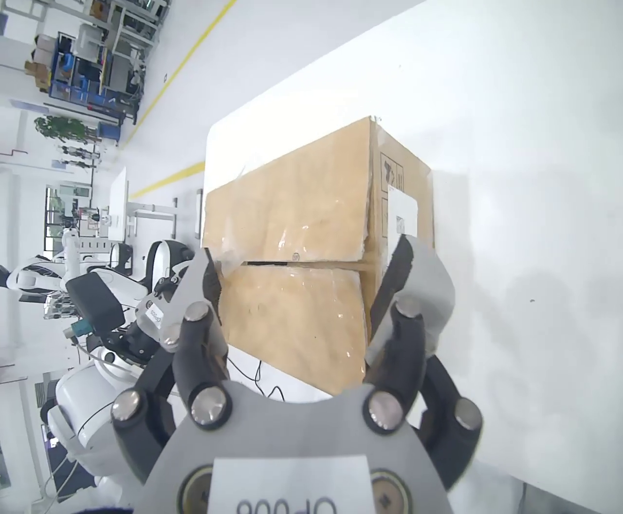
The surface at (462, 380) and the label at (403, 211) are 22.3 centimeters apart.
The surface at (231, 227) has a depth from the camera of 32.4 centimeters.
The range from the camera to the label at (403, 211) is 21.4 centimeters.
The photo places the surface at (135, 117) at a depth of 426.3 centimeters.
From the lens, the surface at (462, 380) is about 26.8 centimeters away.
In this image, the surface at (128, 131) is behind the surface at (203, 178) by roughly 239.6 centimeters.
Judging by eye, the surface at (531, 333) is 22.4 centimeters from the camera.
